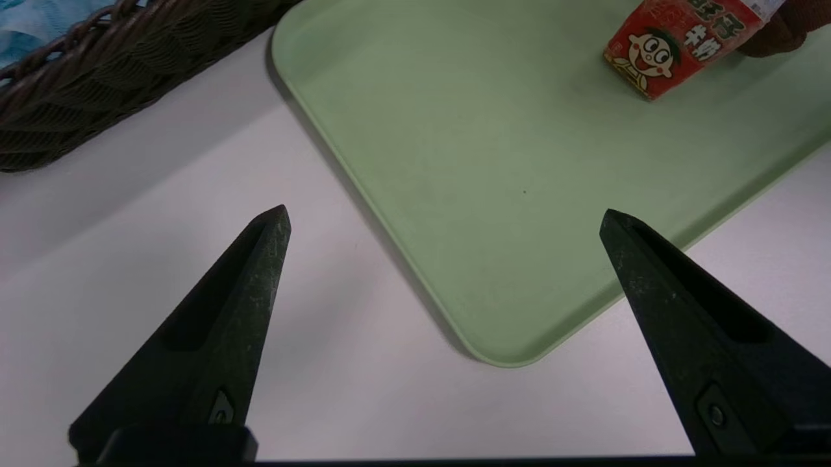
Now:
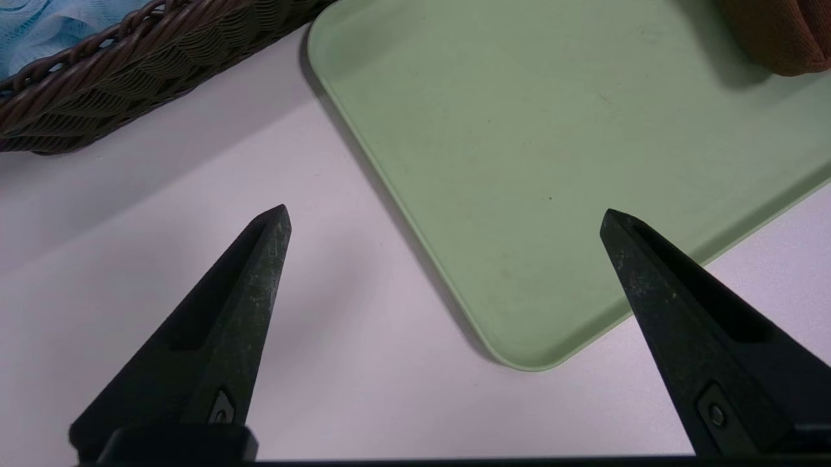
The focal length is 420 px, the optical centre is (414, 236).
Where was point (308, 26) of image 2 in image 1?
[272, 29]
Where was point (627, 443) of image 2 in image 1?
[611, 436]
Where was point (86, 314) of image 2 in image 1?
[61, 330]
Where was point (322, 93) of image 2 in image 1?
[289, 98]
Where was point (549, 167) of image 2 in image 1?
[522, 160]
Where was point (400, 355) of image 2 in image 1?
[379, 357]
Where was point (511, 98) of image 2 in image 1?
[481, 93]
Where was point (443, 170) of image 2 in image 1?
[414, 169]
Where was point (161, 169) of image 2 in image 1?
[131, 181]
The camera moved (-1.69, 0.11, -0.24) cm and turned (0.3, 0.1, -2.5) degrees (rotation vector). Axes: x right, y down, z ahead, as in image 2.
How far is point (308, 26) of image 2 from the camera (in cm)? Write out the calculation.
Match in image 1: (272, 29)
Lens distortion: small
Corrected for the turn = (272, 29) rotated by (-0.3, -0.1, 2.5) degrees = (281, 26)
Shift in x = 281 - 308 = -27 px
Pixels from centre = 281 - 414 = -133 px
Depth = (focal length * move right - pixels from centre * move ahead) / shift = (420 * (-1.69) - (-133) * (-0.24)) / (-27) = (-709.8 - 31.92) / (-27) = -741.72 / (-27) = 27.5 cm
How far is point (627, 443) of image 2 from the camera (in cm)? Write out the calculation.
Match in image 1: (611, 436)
Lens distortion: small
Corrected for the turn = (611, 436) rotated by (-0.3, -0.1, 2.5) degrees = (602, 447)
Shift in x = 602 - 627 = -25 px
Pixels from centre = 602 - 414 = 188 px
Depth = (focal length * move right - pixels from centre * move ahead) / shift = (420 * (-1.69) - 188 * (-0.24)) / (-25) = (-709.8 - (-45.12)) / (-25) = -664.68 / (-25) = 26.6 cm
